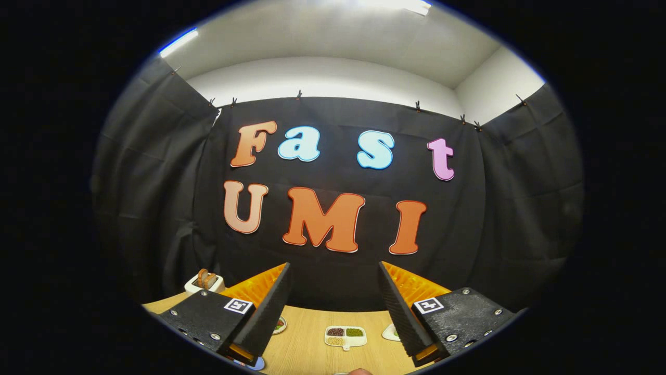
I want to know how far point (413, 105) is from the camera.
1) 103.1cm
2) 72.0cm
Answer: 1)
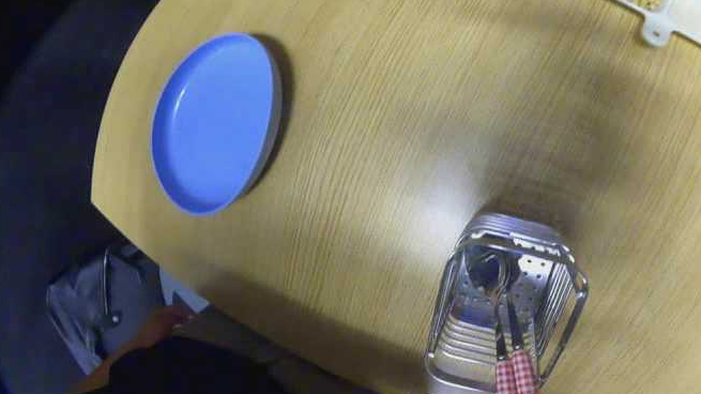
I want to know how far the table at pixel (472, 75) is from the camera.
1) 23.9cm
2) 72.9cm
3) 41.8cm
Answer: 1)
